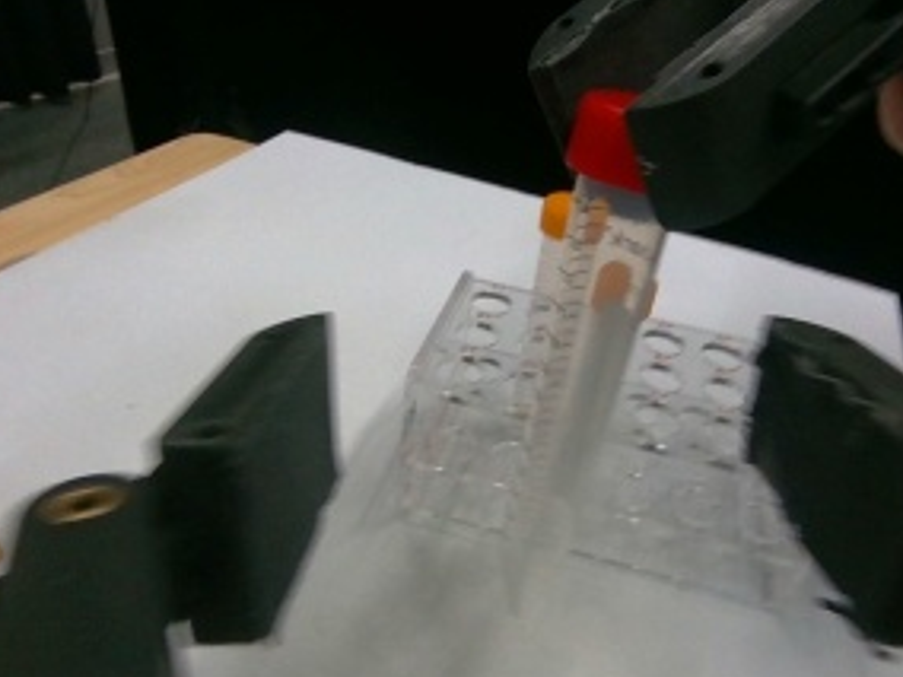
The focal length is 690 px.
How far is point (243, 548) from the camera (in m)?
0.075
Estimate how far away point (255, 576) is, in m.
0.077
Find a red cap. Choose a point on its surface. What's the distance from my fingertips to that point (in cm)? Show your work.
Where the fingertips would meet: at (538, 386), depth ≈ 11.4 cm
Red cap: at (599, 157), depth ≈ 10.4 cm
Ahead = object depth - fingertip depth = 10.4 - 11.4 = -1.0 cm
Right of the fingertips ≈ 0.8 cm
Down from the fingertips ≈ -3.5 cm
Straight-line distance = √(ahead² + right² + down²) = √((-1.0)² + 0.8² + (-3.5)²) = 3.7 cm
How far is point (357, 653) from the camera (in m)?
0.234
